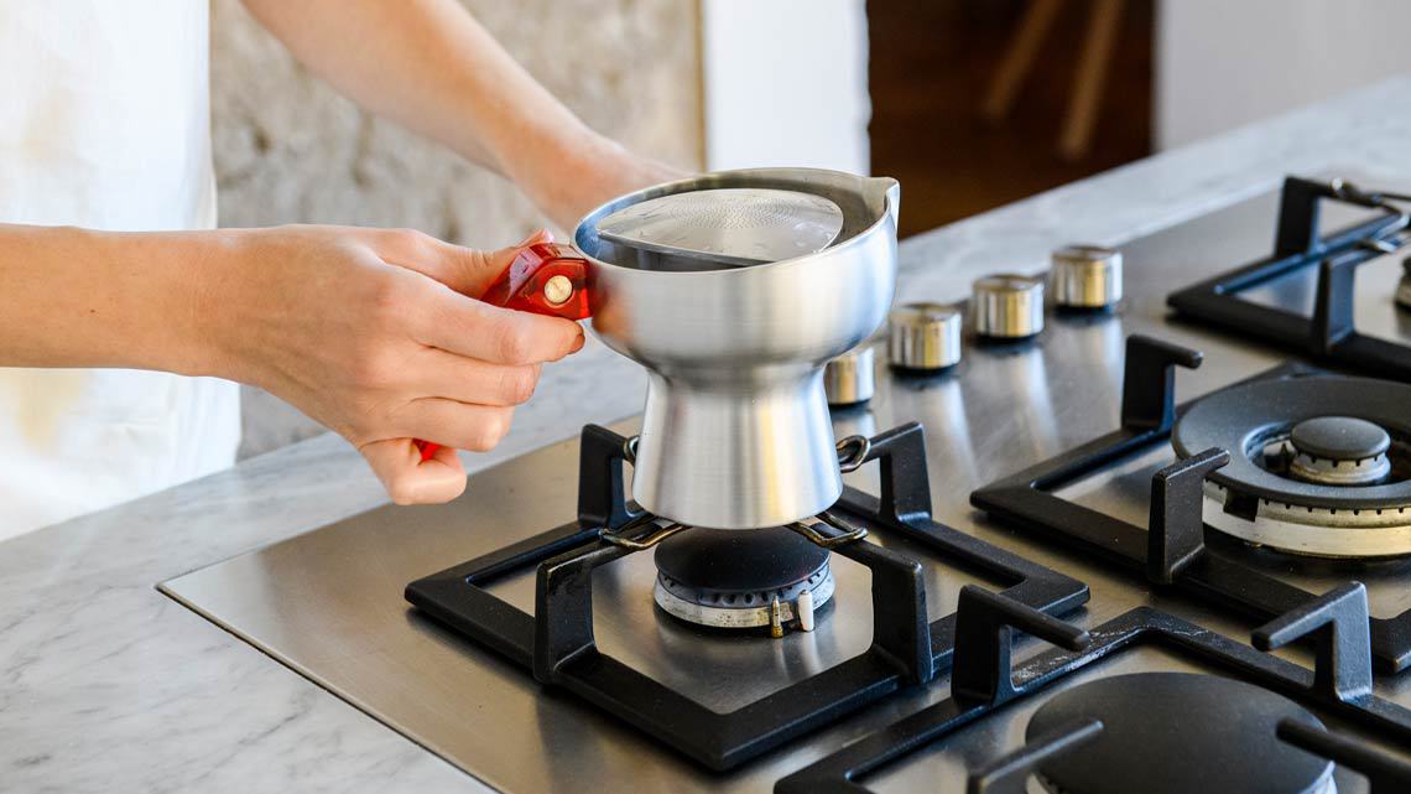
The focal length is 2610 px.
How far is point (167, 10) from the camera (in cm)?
135.0
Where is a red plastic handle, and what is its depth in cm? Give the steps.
Position in the image: (537, 291)
Edges: (416, 446), (572, 249)
Size in the image = √((572 - 416)² + (446 - 249)²) = 251 px
True size ≈ 9.5 cm
Distance = focal length · true size / size in the image = 2610 · 9.5 / 251 = 98.8 cm
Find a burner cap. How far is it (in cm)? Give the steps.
Position in the image: (738, 575)
Edges: (656, 580), (832, 571)
Size in the image = √((832 - 656)² + (580 - 571)²) = 176 px
True size ≈ 7.0 cm
Distance = focal length · true size / size in the image = 2610 · 7.0 / 176 = 103.8 cm
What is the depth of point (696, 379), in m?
0.97
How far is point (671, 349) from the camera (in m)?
0.95
